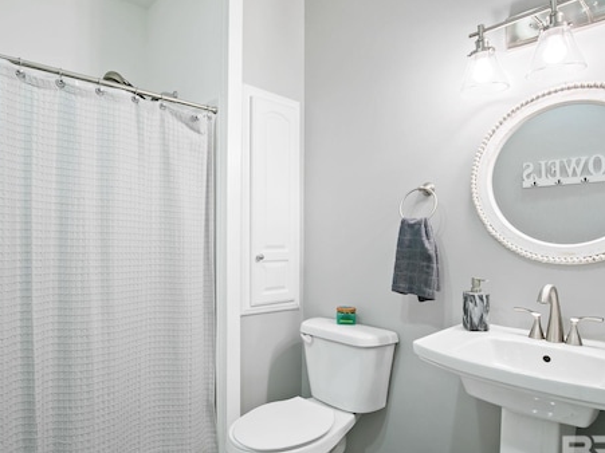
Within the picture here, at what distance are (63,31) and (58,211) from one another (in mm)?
1306

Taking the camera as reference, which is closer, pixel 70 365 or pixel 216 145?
pixel 70 365

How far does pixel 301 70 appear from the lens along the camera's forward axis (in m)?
2.08

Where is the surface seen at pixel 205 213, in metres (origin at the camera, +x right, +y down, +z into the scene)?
(-0.45, -0.06, 1.69)

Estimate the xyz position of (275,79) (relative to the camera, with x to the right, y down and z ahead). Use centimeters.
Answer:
(-14, -74, 194)

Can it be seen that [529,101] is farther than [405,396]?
No

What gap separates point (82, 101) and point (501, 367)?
5.22ft

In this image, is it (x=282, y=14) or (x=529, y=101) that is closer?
(x=529, y=101)

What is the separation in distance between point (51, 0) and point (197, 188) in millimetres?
1387

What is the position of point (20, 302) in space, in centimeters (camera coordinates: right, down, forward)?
(-95, 25, 118)

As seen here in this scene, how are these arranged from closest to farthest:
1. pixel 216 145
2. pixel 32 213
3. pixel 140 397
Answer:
pixel 32 213 → pixel 140 397 → pixel 216 145

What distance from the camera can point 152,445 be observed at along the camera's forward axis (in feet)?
4.81

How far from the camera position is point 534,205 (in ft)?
4.48

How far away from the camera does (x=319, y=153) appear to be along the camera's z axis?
1.99 meters

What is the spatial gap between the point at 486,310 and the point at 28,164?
65.2 inches

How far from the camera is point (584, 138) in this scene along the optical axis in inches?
50.8

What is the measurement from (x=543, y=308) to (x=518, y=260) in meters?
0.17

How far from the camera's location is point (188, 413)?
157 centimetres

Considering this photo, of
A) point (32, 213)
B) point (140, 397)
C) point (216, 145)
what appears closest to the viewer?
point (32, 213)

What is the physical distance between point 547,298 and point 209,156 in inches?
54.8

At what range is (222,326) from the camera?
1685 millimetres

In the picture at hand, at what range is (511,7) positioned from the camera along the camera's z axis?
1430 mm

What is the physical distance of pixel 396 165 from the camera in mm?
1698
